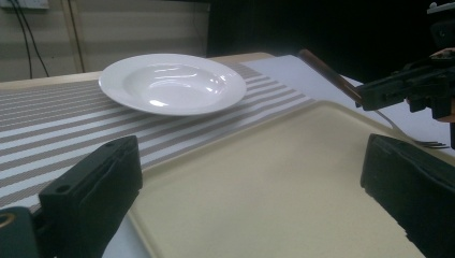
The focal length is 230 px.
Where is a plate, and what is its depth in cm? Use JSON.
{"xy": [173, 84], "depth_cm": 39.4}
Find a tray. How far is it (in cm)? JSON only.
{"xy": [260, 196], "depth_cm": 22.9}
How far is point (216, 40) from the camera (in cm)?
160.4
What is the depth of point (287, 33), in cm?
109.8
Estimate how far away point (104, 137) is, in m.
0.270
